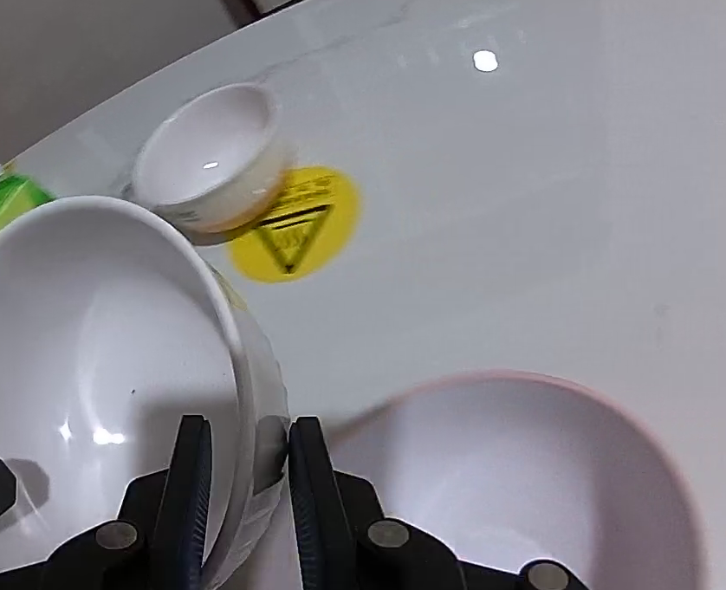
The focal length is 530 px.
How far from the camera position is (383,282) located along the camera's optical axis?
0.314 metres

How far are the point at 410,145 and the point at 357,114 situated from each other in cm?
6.3

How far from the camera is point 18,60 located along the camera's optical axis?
3.152ft

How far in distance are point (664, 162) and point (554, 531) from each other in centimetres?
22.4

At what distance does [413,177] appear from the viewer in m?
0.348

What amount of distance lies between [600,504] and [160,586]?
0.174 m

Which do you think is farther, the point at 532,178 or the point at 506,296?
the point at 532,178

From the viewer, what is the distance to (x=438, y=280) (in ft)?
0.990

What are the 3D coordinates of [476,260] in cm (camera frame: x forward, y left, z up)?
(30.0, -6.6, 1.9)

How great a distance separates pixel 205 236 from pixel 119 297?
0.242 metres

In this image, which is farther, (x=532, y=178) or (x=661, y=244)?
(x=532, y=178)

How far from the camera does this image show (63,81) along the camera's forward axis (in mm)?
1045

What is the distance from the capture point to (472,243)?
0.307 meters

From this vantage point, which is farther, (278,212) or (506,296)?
(278,212)

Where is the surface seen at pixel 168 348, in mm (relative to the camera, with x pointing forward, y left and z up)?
(157, 60, -17)

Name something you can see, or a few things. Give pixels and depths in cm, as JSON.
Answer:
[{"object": "shallow bowl", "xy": [508, 531], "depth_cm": 21.1}]

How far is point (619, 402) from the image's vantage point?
234 mm

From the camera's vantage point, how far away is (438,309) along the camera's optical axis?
0.960 ft
